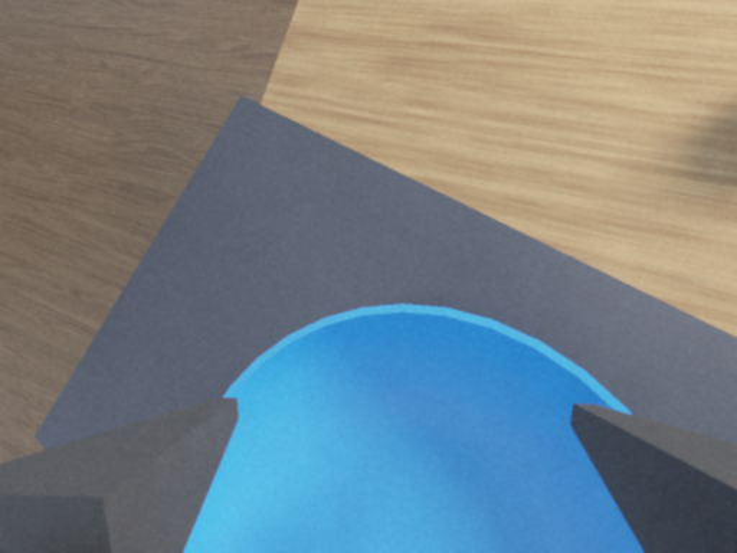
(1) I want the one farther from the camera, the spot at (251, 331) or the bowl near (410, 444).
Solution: spot at (251, 331)
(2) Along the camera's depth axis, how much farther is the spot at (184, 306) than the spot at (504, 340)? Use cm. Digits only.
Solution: 9
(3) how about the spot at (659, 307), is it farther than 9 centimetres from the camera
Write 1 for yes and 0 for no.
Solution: 1
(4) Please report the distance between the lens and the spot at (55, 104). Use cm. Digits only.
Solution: 149
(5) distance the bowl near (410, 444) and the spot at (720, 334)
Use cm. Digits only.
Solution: 14
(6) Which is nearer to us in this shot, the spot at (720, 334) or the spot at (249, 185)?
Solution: spot at (720, 334)
